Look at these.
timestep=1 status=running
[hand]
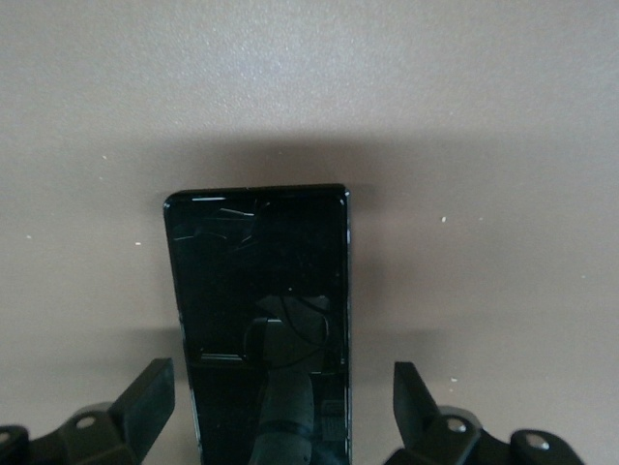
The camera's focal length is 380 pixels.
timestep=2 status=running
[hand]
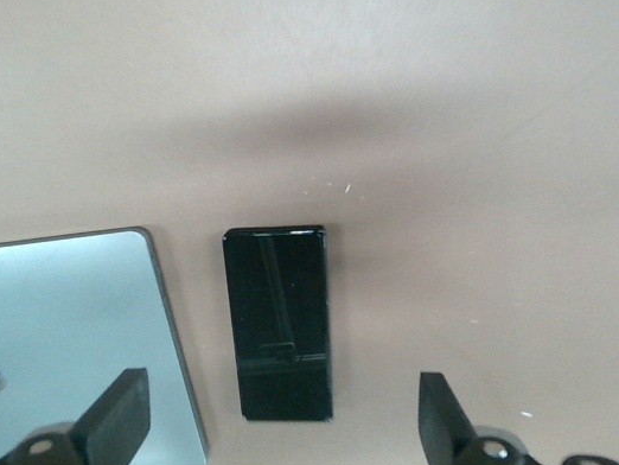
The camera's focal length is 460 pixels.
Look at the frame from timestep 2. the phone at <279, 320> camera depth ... 33.8 cm
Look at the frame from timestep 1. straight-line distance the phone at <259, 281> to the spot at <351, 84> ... 8.1 cm
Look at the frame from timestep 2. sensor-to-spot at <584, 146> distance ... 29.4 cm
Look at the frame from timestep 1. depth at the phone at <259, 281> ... 14.2 cm
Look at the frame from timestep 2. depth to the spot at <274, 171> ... 30.9 cm
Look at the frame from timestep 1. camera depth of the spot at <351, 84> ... 13.9 cm
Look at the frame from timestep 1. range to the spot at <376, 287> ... 16.3 cm
